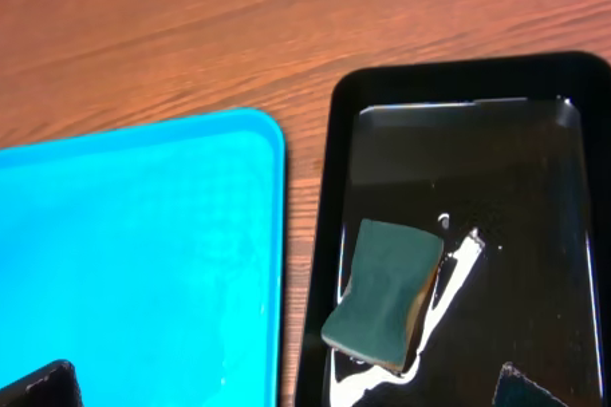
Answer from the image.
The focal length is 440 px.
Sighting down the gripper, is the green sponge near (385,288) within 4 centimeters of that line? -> No
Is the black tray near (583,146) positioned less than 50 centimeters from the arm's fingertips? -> Yes
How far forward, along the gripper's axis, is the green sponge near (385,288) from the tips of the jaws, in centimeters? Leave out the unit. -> 16.7
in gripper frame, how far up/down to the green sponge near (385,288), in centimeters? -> 8.2 down
